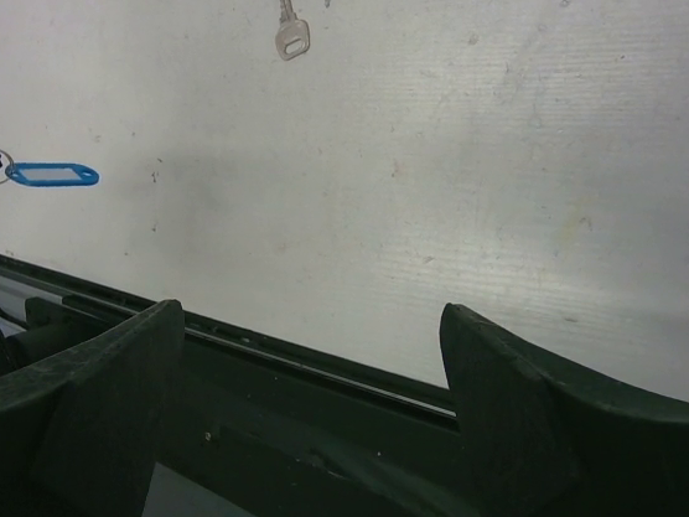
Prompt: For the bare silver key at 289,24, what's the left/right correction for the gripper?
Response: Left by 0.7 inches.

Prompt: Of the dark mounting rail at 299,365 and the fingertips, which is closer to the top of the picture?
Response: The fingertips.

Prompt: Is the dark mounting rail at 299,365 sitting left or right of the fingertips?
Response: Left.

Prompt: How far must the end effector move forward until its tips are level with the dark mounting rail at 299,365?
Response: About 3.2 inches.

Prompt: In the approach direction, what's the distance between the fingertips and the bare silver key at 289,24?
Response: About 8.8 inches.

